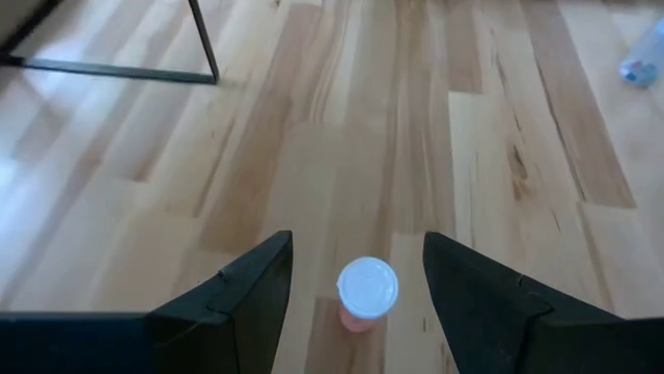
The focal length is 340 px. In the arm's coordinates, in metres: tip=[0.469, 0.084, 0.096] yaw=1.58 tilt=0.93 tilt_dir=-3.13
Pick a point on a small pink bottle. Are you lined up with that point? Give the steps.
Small pink bottle: at (365, 293)
Spot straight below the gripper: (357, 290)
Gap right in the image ~ 0.003 m
Gap up in the image ~ -0.001 m
Image right, in the arm's axes = (cos(yaw), sin(yaw)) = (cos(1.58), sin(1.58)) = (-0.009, 1.000)
Image up, in the arm's axes = (-sin(yaw), cos(yaw)) = (-1.000, -0.009)
Move = gap right * image right + gap up * image up = 0.003 * (-0.009, 1.000) + (-0.001) * (-1.000, -0.009) = (0.001, 0.003) m
New position = tip + move = (0.469, 0.084) + (0.001, 0.003) = (0.470, 0.087) m
Distance to move = sqrt(0.001**2 + 0.003**2) = 0.003 m
Lined up (within 0.02 m)? 0.003 < 0.02, so yes
